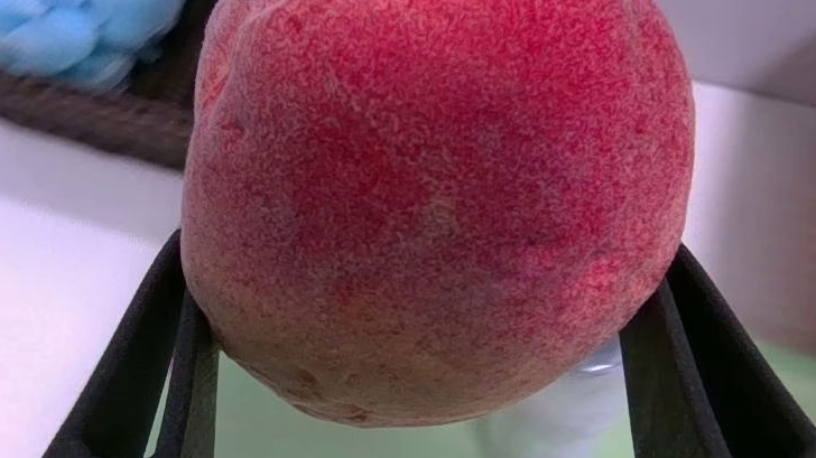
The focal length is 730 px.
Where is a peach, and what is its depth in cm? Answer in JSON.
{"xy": [439, 165], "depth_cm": 7.8}
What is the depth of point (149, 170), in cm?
44.1
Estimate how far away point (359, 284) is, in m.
0.085
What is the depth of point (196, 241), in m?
0.095
